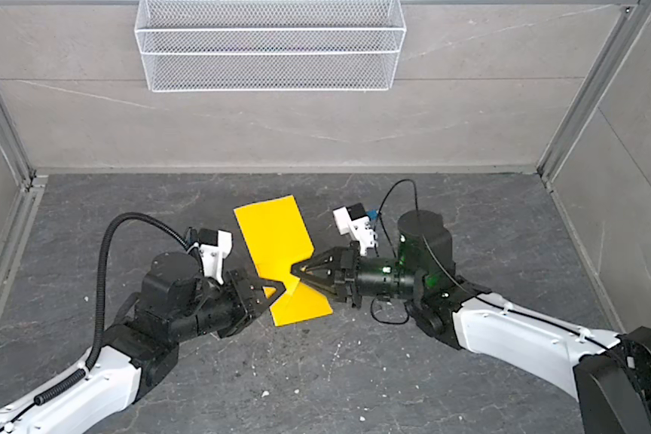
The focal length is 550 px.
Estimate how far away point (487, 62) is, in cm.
106.8
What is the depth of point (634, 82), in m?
1.012
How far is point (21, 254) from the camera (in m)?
1.101
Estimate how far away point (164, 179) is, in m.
1.223
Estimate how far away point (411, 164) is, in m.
1.271
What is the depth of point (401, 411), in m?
0.890
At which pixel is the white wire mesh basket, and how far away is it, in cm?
(340, 47), 90.4 cm
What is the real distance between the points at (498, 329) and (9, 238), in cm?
98.5
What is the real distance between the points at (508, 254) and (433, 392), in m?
0.353
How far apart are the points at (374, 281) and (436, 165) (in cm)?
62.2
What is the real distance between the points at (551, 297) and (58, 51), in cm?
104.1
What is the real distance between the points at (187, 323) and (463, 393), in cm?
50.8
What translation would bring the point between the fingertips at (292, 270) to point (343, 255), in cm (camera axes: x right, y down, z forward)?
6.6, -2.7, -6.7
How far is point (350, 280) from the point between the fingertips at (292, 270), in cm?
11.0
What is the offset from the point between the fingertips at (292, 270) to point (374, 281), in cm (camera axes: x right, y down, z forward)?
10.8, 1.0, -6.3
